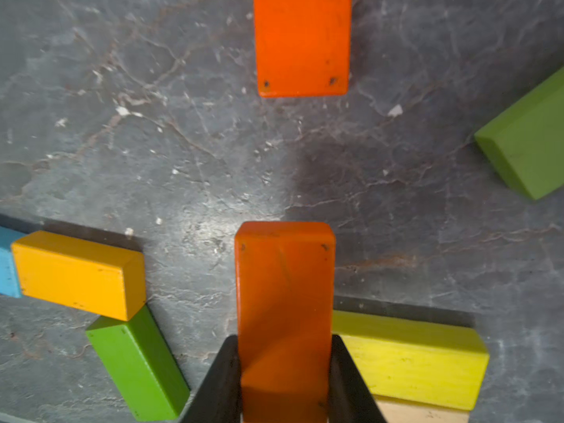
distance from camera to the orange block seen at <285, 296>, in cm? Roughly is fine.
~9cm
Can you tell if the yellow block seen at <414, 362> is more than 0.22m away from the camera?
no
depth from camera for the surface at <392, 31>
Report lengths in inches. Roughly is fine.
~3in
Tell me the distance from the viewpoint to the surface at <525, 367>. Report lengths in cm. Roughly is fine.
~12cm
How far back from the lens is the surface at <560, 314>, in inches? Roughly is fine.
~4in
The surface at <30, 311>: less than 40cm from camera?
yes
